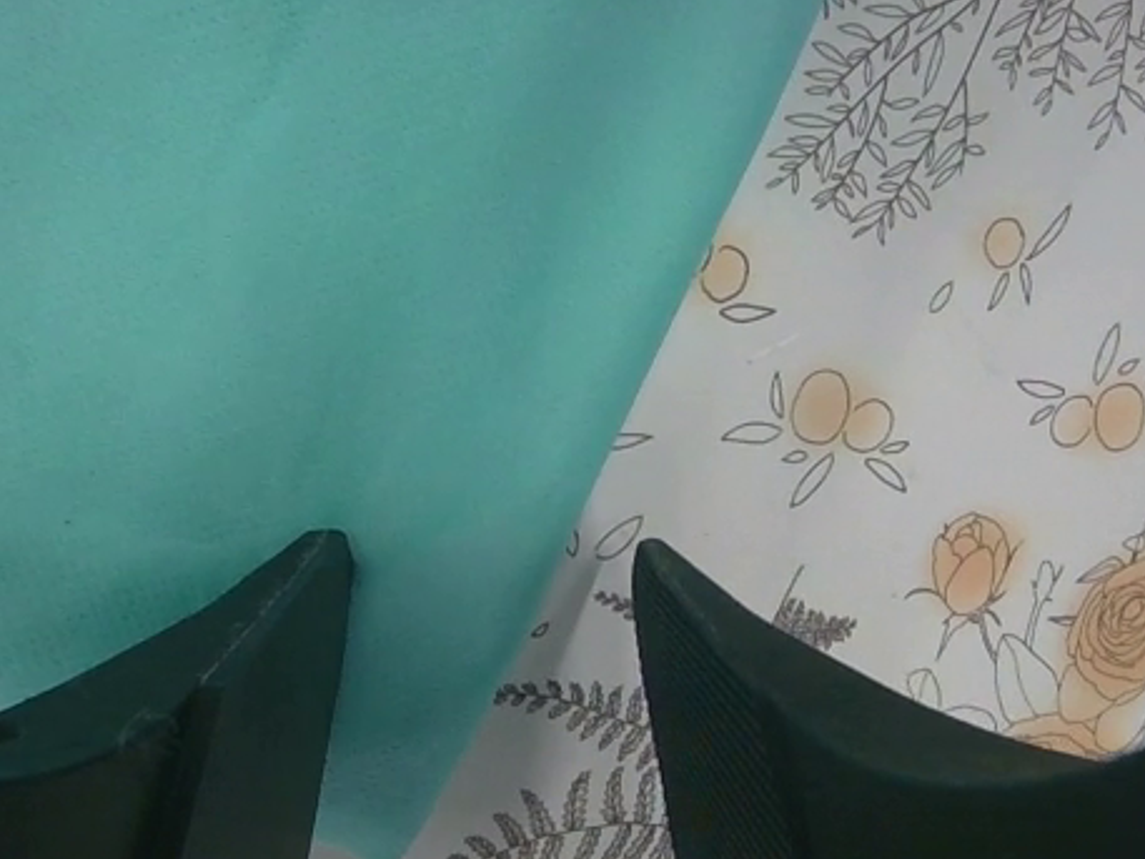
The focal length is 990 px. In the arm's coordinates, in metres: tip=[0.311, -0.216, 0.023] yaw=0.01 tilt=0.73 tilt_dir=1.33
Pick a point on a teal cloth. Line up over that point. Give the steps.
Teal cloth: pixel (201, 194)
Where the gripper would land: (471, 542)
Gap right in the image ≈ -0.039 m
Gap up in the image ≈ 0.054 m
Image right, in the arm's axes = (cos(yaw), sin(yaw)) = (cos(0.01), sin(0.01)) = (1.000, 0.010)
Image up, in the arm's axes = (-sin(yaw), cos(yaw)) = (-0.010, 1.000)
Move = gap right × image right + gap up × image up = -0.039 × (1.000, 0.010) + 0.054 × (-0.010, 1.000) = (-0.040, 0.054) m
New position = tip + move = (0.311, -0.216) + (-0.040, 0.054) = (0.271, -0.162) m
Length of the move = √((-0.040)² + 0.054²) = 0.067 m
Lined up before moving (within 0.02 m)? 0.067 ≥ 0.02, so no
